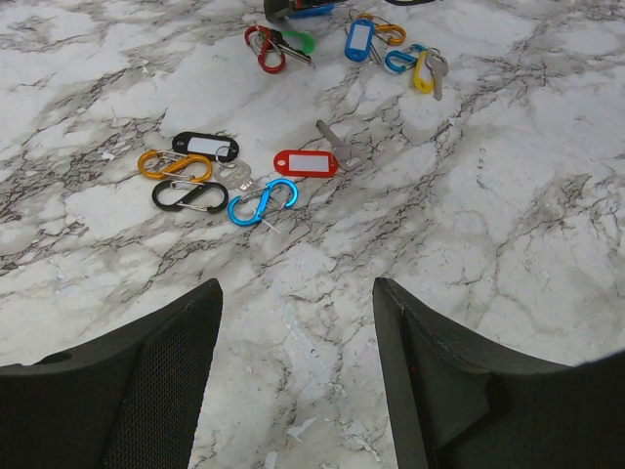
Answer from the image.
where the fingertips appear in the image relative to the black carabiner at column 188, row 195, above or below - Below
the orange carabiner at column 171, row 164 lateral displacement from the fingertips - 3.7 in to the left
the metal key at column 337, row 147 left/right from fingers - 1.0 in to the right
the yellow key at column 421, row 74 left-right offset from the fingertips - 4.1 in to the right
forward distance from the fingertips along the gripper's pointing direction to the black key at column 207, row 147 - 6.0 in
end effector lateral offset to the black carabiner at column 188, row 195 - 3.1 in to the left
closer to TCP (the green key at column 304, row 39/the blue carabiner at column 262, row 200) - The blue carabiner
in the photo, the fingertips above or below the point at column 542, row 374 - Above
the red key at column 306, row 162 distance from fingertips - 6.3 in
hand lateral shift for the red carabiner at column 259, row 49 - 1.6 in to the left
